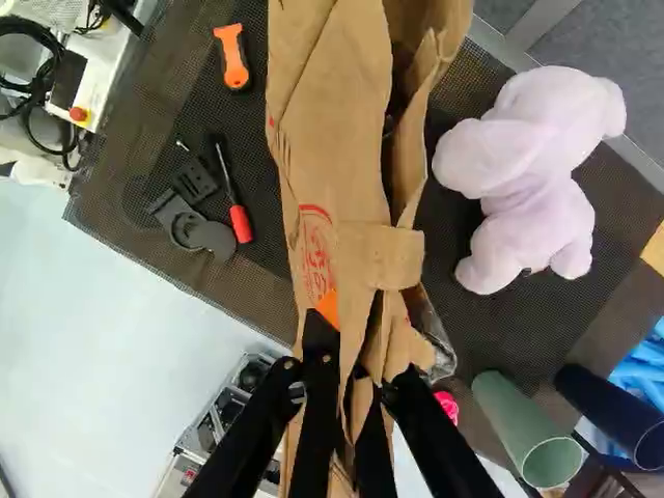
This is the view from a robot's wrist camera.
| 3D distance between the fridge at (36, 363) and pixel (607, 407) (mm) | Not in the image. |
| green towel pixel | Green towel not found. |
